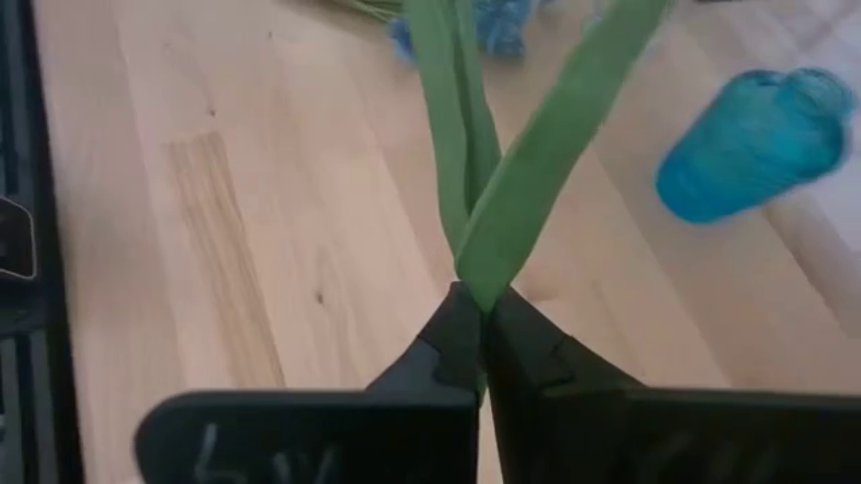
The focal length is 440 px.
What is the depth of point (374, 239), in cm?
25.9
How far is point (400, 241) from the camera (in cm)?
26.1
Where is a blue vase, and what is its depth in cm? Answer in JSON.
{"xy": [763, 143], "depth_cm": 22.5}
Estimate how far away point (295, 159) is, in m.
0.27
